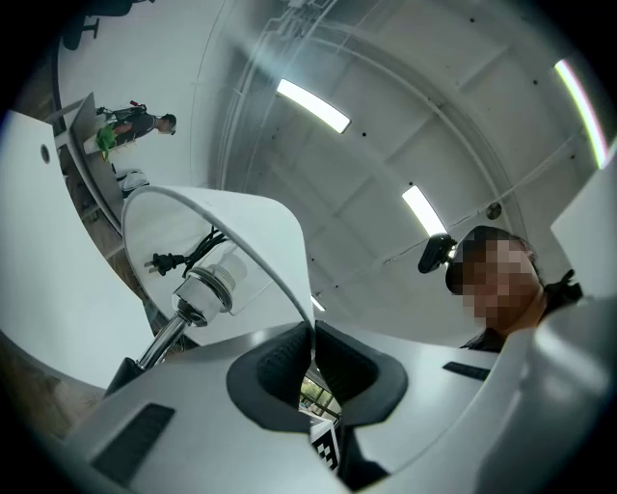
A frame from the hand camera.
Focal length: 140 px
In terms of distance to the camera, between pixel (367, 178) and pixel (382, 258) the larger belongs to pixel (382, 258).
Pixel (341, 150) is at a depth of 7.6 feet.
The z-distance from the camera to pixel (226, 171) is 9.2 feet.
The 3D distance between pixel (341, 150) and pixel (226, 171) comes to 8.3 feet.
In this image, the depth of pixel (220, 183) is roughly 10.3 feet.
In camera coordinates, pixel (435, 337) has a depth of 9.2 feet.
